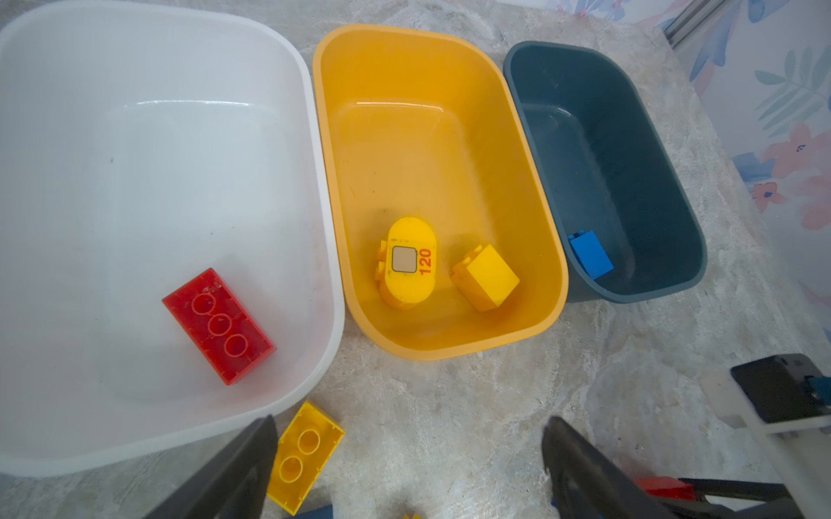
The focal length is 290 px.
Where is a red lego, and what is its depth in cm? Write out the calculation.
Pixel: (203, 305)
Edges: (186, 283), (252, 368)
Apparent size = √((252 - 186)² + (368 - 283)²) = 108 px
Actual size ≈ 6.5 cm
Distance = focal length · actual size / apparent size = 290 · 6.5 / 108 = 17.5 cm
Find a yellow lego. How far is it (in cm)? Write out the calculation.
Pixel: (483, 276)
Edges: (465, 256), (503, 301)
Apparent size = √((503 - 465)² + (301 - 256)²) = 59 px
Actual size ≈ 4.4 cm
Distance = focal length · actual size / apparent size = 290 · 4.4 / 59 = 21.6 cm
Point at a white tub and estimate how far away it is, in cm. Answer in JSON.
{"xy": [162, 177], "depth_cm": 21.8}
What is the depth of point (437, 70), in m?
0.27
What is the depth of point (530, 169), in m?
0.23
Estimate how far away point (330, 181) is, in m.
0.18
